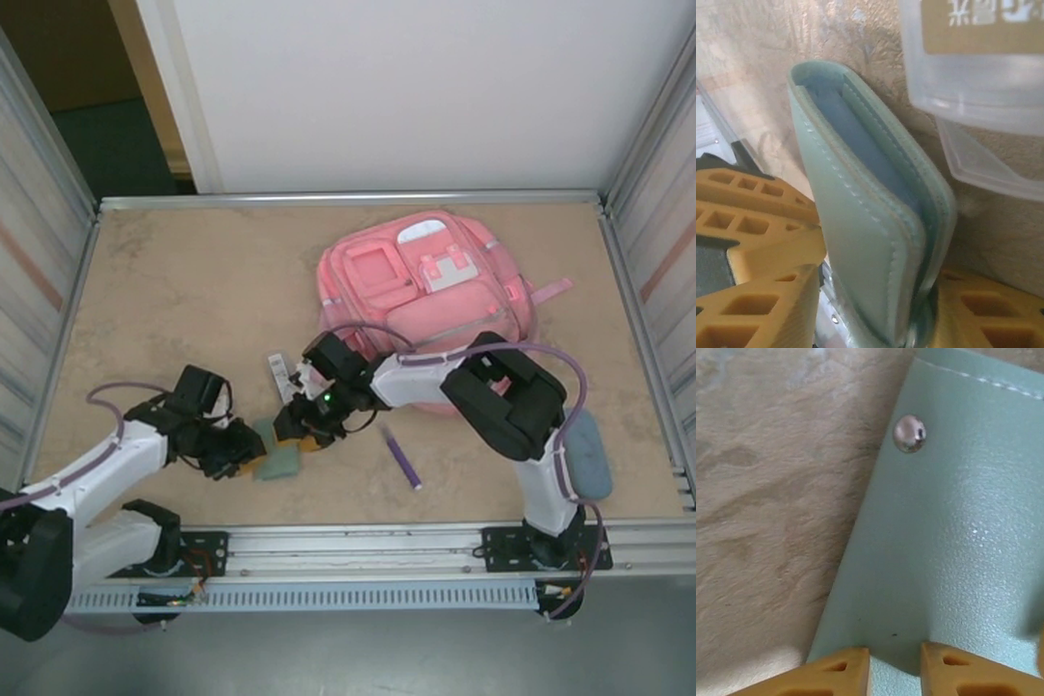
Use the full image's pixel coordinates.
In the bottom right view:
Measured at the fingertips, my distance to the metal stud at <910, 433> is 6 centimeters.
